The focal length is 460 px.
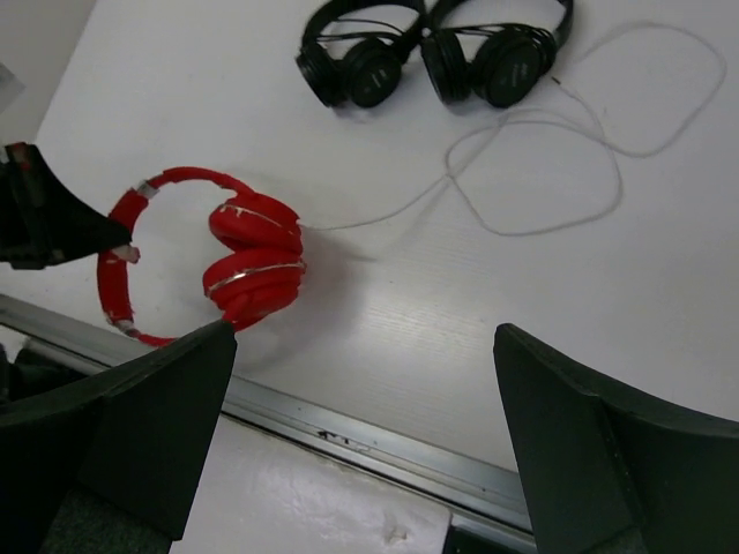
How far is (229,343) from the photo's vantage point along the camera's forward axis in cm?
14.6

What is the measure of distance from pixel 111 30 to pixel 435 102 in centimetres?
61.7

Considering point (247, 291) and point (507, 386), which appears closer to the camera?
point (507, 386)

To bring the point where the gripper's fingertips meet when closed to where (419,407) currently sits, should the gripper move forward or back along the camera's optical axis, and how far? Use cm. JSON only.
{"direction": "forward", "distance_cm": 26.5}

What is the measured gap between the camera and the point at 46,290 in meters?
0.64

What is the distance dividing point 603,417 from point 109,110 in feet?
2.69

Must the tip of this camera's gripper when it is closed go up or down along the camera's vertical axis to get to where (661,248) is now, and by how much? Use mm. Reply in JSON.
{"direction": "up", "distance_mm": 40}

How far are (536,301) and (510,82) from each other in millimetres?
209

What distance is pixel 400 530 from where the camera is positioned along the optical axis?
0.38m

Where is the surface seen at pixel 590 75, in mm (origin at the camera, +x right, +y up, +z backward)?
(206, 194, -439)

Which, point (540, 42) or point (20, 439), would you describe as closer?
point (20, 439)

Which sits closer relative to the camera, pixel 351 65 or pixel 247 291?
pixel 247 291

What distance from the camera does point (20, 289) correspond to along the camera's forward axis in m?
0.66

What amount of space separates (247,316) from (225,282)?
37 millimetres

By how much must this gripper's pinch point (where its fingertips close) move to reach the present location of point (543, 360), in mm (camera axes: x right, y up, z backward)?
(44, -1, 43)

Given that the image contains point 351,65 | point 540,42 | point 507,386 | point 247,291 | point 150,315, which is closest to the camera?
point 507,386

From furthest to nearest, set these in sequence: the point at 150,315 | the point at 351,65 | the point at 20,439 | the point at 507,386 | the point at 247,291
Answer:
1. the point at 150,315
2. the point at 351,65
3. the point at 247,291
4. the point at 507,386
5. the point at 20,439

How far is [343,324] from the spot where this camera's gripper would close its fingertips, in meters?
0.32

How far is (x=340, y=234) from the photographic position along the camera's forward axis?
0.49 m

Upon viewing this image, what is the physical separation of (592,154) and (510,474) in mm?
296

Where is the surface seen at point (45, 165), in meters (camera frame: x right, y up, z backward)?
(-0.269, 0.087, -0.360)

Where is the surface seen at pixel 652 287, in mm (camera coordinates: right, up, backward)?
(226, -12, -372)

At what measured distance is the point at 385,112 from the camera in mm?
513

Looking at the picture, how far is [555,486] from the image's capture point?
97 millimetres

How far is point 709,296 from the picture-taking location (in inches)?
14.04

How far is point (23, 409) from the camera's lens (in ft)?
0.25

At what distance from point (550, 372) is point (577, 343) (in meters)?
0.31
